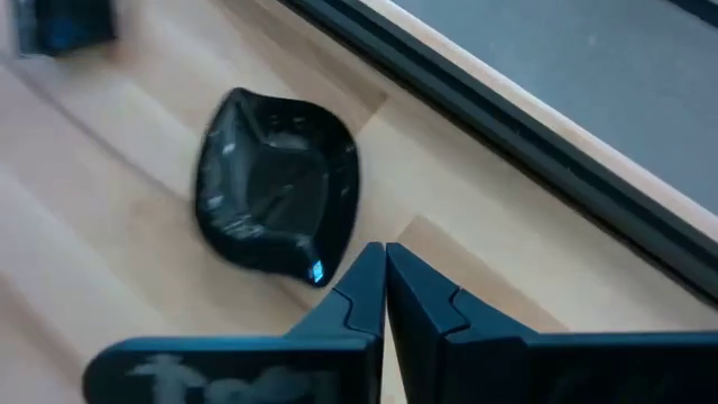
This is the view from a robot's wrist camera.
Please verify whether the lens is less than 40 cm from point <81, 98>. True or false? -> True
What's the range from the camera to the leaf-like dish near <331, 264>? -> 17.3 cm
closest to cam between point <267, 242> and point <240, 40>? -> Point <267, 242>
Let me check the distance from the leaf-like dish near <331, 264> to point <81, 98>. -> 19.0 cm
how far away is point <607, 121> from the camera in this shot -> 20.4 cm
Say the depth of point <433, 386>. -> 6.5 cm
